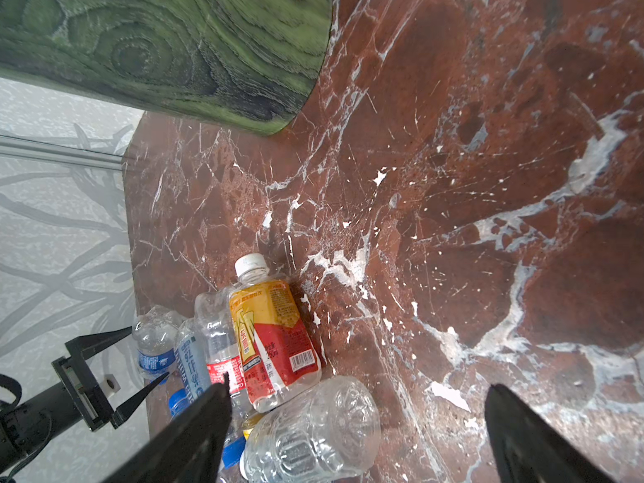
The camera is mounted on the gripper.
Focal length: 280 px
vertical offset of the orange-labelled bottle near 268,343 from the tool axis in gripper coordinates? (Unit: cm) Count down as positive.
9.8
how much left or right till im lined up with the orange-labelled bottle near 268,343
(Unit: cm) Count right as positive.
-7.2
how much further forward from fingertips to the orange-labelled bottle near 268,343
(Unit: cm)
11.6
